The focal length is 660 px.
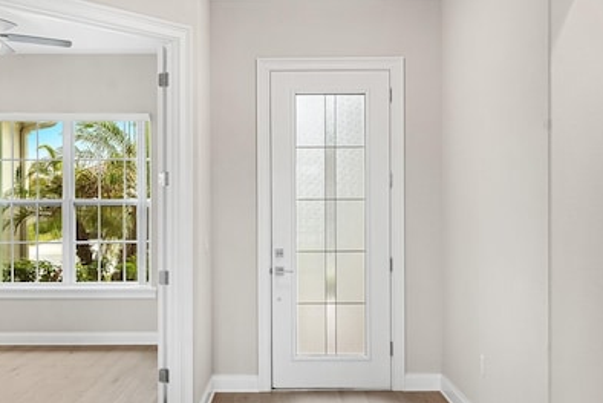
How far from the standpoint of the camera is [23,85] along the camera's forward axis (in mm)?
6184

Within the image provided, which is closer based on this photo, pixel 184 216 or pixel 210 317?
pixel 184 216

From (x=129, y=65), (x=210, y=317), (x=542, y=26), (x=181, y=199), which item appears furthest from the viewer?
(x=129, y=65)

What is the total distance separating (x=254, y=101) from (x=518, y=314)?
2346 mm

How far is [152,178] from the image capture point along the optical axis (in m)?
6.20

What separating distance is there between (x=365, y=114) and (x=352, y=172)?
0.41 meters

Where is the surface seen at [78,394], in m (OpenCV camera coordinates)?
(-1.54, 1.33, 4.44)

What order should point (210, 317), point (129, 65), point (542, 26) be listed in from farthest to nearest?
point (129, 65)
point (210, 317)
point (542, 26)

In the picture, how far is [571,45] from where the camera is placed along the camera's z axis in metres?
2.71

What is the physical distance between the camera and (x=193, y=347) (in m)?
3.75

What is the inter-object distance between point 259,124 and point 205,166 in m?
0.54

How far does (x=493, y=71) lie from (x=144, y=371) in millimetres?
3446

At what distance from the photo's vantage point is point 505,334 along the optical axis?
10.7 feet

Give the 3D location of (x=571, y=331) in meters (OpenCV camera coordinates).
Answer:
(1.10, 0.53, 2.69)

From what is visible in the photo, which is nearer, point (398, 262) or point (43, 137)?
point (398, 262)

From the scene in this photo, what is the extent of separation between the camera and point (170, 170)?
372 cm

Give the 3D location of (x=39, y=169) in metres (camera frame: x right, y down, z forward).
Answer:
(-2.57, -0.31, 6.36)

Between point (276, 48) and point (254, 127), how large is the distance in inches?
22.5

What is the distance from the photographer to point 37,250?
636cm

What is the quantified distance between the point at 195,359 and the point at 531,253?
6.49 ft

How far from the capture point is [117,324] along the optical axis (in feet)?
20.3

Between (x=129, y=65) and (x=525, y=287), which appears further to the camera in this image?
(x=129, y=65)

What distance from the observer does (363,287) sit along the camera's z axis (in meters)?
4.60
